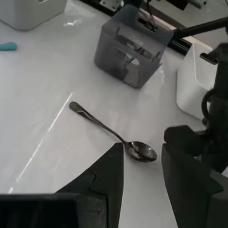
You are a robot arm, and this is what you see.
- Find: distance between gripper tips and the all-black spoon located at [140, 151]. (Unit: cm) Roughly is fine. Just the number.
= 23
